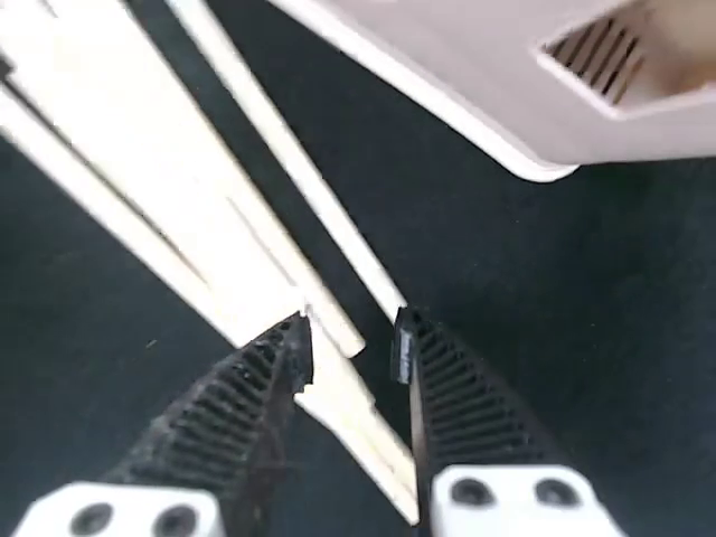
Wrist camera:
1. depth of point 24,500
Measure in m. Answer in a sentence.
The estimated depth of point 24,500 from the camera is 0.148 m.
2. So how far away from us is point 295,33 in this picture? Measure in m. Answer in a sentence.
Point 295,33 is at a depth of 0.144 m.
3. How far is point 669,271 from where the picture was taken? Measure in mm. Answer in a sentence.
Measured from the camera, point 669,271 is 175 mm away.
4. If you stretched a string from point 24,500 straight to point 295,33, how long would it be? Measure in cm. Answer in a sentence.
The straight-line distance between point 24,500 and point 295,33 is 15.7 cm.
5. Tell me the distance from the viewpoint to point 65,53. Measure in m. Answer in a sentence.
Measured from the camera, point 65,53 is 0.136 m away.
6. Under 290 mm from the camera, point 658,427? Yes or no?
Yes.
